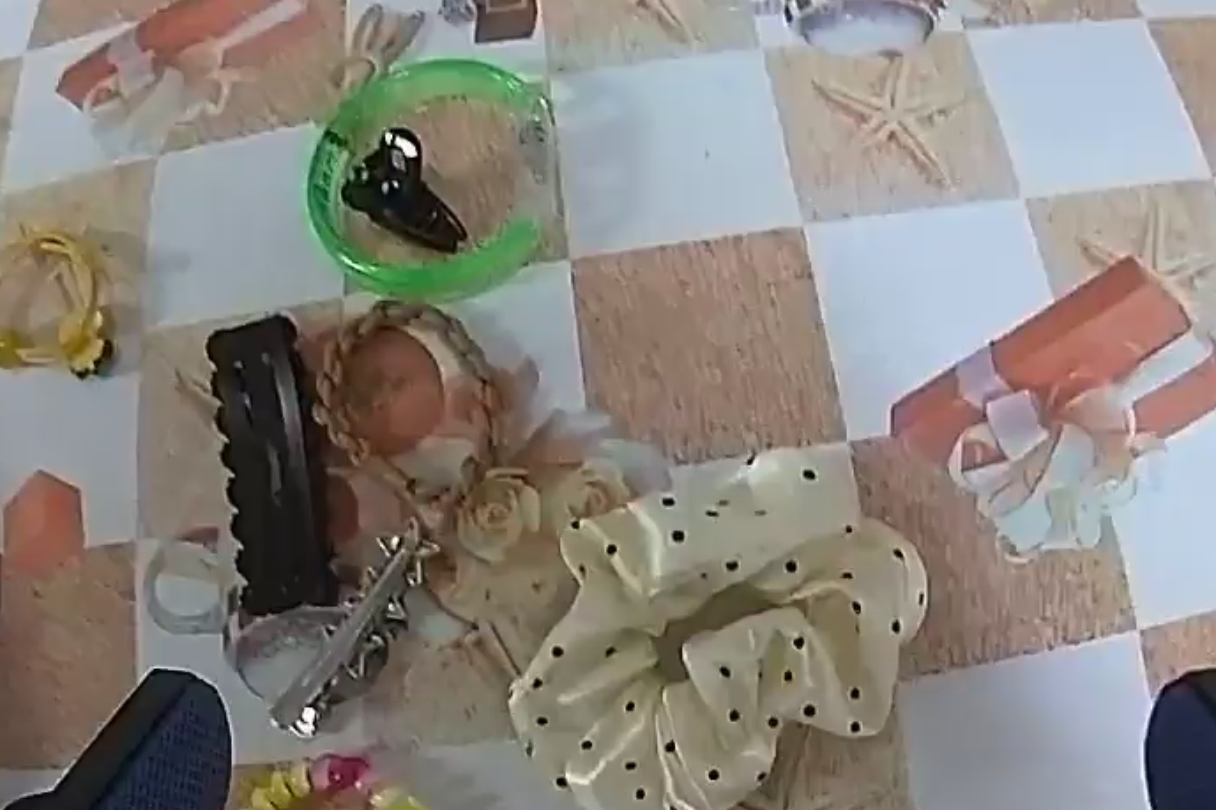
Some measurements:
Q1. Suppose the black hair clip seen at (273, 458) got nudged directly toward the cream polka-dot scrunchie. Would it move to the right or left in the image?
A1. right

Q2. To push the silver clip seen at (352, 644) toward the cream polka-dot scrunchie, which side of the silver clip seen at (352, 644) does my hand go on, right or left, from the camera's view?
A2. left

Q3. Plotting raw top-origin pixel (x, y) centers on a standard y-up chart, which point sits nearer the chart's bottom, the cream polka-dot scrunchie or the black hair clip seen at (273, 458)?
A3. the black hair clip

